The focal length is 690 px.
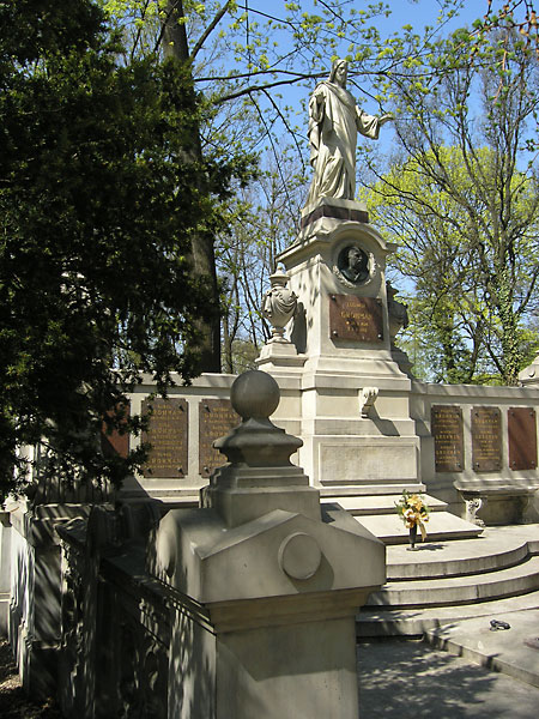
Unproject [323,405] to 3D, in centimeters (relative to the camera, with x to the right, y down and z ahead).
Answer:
(87, 73, 1095)

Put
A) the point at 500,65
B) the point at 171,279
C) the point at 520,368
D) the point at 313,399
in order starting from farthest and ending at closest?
the point at 520,368 → the point at 313,399 → the point at 171,279 → the point at 500,65

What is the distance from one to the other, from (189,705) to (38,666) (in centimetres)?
485

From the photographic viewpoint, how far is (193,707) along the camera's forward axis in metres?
2.81

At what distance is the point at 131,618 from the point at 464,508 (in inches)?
377

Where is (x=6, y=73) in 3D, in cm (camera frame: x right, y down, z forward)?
(-172, -186, 449)

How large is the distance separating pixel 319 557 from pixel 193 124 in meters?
4.15

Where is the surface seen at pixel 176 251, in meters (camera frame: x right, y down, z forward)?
(-0.72, -0.84, 5.35)

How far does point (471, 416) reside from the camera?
13203mm

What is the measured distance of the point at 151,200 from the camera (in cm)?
484

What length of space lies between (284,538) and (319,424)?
8044 mm

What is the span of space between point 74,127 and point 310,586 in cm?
312

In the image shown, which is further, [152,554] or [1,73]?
[1,73]

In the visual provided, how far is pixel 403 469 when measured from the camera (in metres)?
11.2

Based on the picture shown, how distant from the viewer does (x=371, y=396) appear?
1098 centimetres

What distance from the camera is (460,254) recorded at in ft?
79.6

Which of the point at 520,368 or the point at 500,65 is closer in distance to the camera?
the point at 500,65

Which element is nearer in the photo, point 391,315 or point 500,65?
point 500,65

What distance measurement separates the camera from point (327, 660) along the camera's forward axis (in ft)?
9.69

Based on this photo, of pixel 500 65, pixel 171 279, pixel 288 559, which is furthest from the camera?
pixel 171 279

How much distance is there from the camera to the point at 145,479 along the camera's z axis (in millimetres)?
10375

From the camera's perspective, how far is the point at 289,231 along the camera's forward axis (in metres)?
22.6

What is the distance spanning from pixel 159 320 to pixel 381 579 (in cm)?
297
